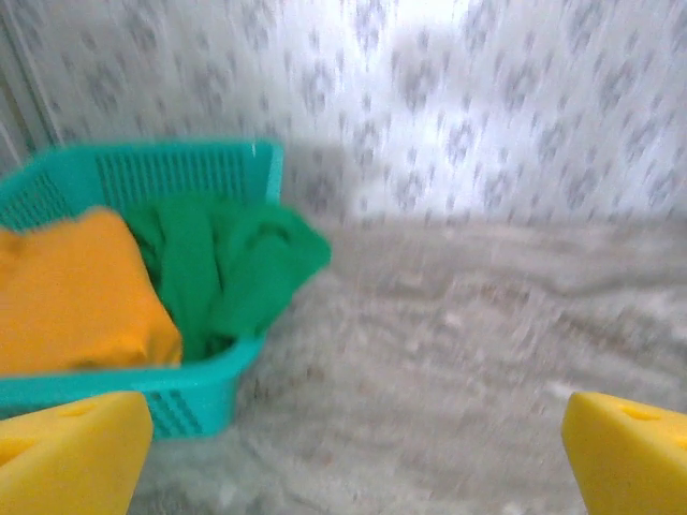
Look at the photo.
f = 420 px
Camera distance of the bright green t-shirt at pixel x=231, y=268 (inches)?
11.6 inches

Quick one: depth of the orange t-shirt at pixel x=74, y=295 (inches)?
10.7 inches

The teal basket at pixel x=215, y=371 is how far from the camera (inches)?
8.4 inches

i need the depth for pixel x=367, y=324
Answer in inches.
15.4 inches

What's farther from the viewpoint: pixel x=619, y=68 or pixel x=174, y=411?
Pixel x=619, y=68

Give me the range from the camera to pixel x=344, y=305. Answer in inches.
16.2 inches

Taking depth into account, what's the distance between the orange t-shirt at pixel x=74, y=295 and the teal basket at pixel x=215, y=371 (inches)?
5.1 inches

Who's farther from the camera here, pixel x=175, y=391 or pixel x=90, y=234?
Pixel x=90, y=234

